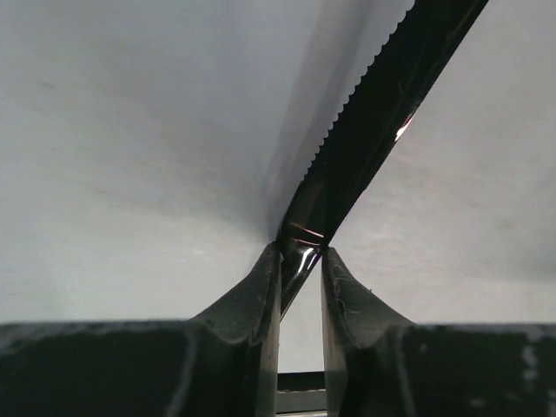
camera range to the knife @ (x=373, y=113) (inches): 4.5
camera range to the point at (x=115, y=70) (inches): 4.0
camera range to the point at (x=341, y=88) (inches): 4.4
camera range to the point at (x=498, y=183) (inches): 5.8
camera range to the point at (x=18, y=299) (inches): 6.3
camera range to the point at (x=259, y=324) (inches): 2.9
